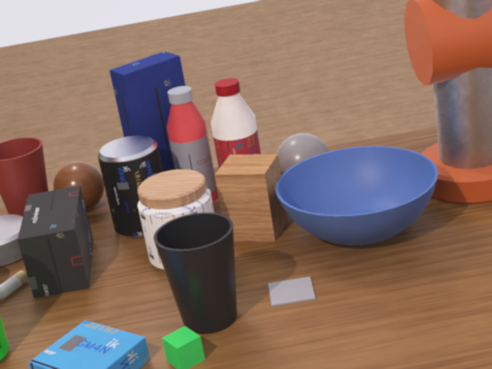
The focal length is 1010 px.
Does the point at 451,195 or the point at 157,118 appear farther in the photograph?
the point at 157,118

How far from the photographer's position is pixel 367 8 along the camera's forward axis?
17.092ft

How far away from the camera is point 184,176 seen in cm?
116.1

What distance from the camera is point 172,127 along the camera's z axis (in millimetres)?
1268

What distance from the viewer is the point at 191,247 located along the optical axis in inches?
41.52

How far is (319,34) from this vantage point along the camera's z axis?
4908mm

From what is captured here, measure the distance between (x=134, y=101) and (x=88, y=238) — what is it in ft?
0.607

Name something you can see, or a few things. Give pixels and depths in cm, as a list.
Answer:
- cup [21,172]: 129.3 cm
- cube [183,348]: 96.8 cm

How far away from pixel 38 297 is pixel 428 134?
0.587 meters

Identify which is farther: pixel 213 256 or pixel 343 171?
pixel 343 171

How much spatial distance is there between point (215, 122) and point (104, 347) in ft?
1.192

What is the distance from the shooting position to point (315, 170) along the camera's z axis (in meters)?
1.234

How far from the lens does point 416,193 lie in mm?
1187

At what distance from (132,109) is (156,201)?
7.82 inches

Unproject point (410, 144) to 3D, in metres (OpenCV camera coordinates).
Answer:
(0.225, -0.055, 1.386)

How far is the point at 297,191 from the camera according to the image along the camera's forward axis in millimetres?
1211

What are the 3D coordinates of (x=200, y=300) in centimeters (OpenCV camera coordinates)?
(-4.5, 11.5, 100.6)
